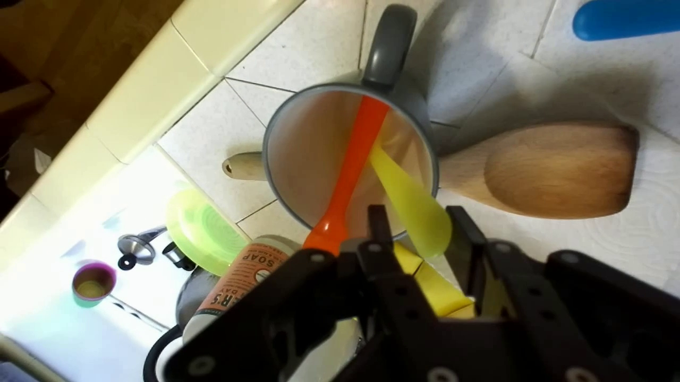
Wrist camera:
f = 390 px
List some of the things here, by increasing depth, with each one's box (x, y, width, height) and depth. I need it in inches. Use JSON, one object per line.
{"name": "orange plastic spatula", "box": [303, 96, 87, 160], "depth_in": 9.0}
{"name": "gray mug", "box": [263, 5, 176, 233], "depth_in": 9.1}
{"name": "wooden spoon", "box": [440, 121, 199, 98], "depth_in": 9.6}
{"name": "green plate", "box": [166, 189, 82, 87], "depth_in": 24.1}
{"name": "purple cup", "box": [72, 261, 44, 47], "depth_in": 33.4}

